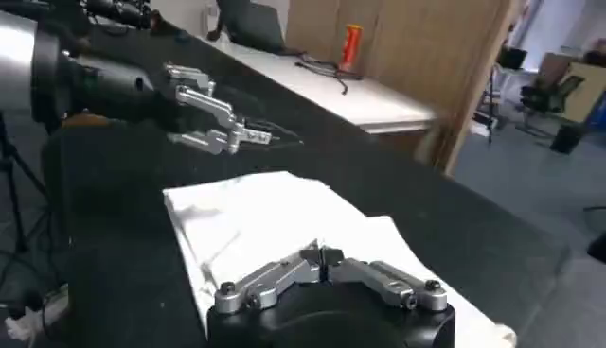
(1) Which one is closer to the lens, the spot at (520, 234) or the shirt seen at (276, 213), in this image?
Solution: shirt seen at (276, 213)
(2) Which one is more in the foreground, the spot at (67, 82) or the spot at (489, 220)?
Solution: spot at (67, 82)
(3) What distance is the spot at (533, 218) from the camera at (inches)? Roughly is fine. Just the number.
Solution: 93
(4) Compared with the spot at (266, 169), is the spot at (129, 67) closer to the camera?
Solution: yes
(5) The shirt seen at (276, 213) is how far from the spot at (520, 234) (inches)? Roughly is fine. Just the number.
Solution: 15
(6) Tell me the distance between the camera and the spot at (413, 122). Use inches. Roughly is fine. Just the number.
Solution: 41
